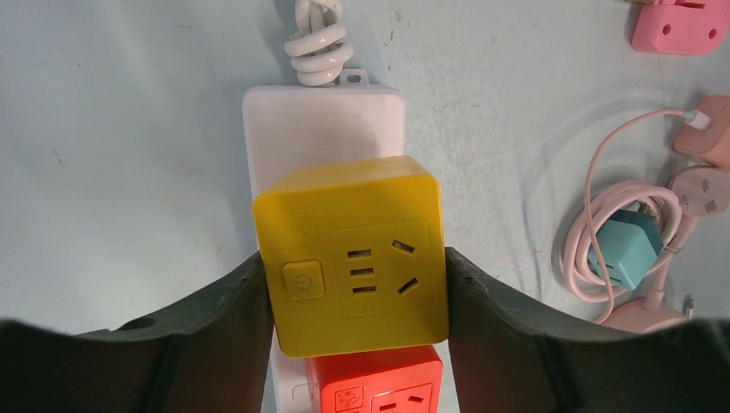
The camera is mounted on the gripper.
For this image, determine the depth of point (500, 174).
24.6 cm
Along the viewing direction, how far away is point (608, 52)?
23.0 cm
What's the range from the camera to point (25, 56)?
16.4 cm
Does point (501, 310) appear deeper in the image than point (263, 32)? Write 1 for yes and 0 for no.
0
Give the 3D distance separating point (133, 216) and point (500, 174).
22.2 cm
Compute the norm of the vector from point (25, 56) to point (263, 32).
10.4 cm
Work out how far point (133, 216) is from the camera's viewpoint.
20.0 cm
